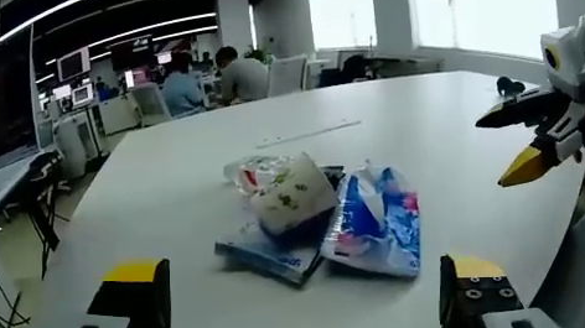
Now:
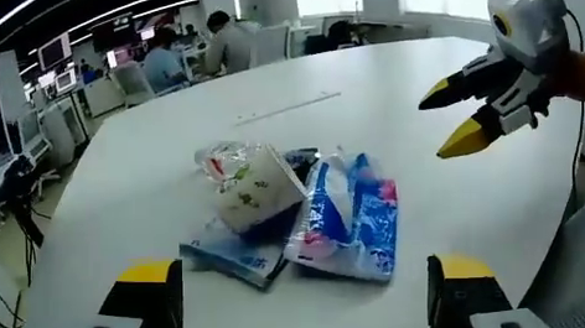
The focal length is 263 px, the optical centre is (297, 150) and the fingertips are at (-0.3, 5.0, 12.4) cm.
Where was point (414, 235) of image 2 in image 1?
[434, 241]
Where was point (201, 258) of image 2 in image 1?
[236, 256]
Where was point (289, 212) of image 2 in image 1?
[323, 215]
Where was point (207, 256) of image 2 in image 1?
[244, 255]
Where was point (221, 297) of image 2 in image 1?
[254, 294]
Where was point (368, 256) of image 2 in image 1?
[400, 252]
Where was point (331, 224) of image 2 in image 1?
[363, 225]
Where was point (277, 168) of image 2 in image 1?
[316, 173]
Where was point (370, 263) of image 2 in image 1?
[401, 258]
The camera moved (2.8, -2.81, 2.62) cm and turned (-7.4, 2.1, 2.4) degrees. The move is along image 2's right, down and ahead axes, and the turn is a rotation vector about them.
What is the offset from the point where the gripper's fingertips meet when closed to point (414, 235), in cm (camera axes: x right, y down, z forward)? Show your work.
Same point in image 1: (434, 241)
Lens distortion: too large to triangulate
Depth by eye: about 24.9 cm
Right of the camera: about 12.4 cm
Down from the camera: about 9.0 cm
From the fingertips = (right, down, depth) - fingertips = (12.4, 9.0, 24.9) - (-0.3, 5.0, 12.4) = (12.7, 4.0, 12.5) cm
Between the fingers? no
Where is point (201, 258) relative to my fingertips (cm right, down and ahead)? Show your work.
Same point in image 1: (236, 256)
Lens distortion: too large to triangulate
Depth by eye: about 23.7 cm
Right of the camera: about -9.7 cm
Down from the camera: about 10.9 cm
From the fingertips = (right, down, depth) - fingertips = (-9.7, 10.9, 23.7) - (-0.3, 5.0, 12.4) = (-9.4, 5.9, 11.3) cm
Between the fingers? no
